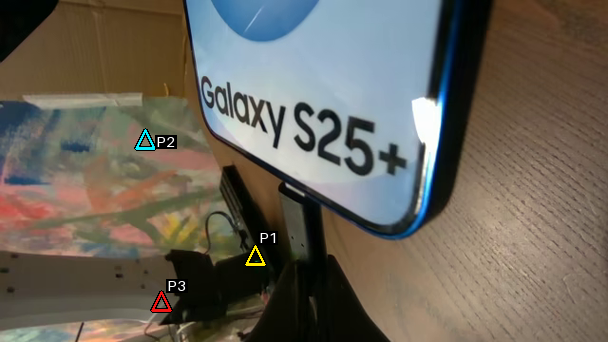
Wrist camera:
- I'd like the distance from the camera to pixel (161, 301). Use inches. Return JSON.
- {"estimate_in": 13}
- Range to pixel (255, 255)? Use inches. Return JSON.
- {"estimate_in": 18}
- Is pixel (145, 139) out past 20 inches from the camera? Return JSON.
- {"estimate": true}
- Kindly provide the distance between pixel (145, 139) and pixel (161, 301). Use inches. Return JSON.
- {"estimate_in": 26}
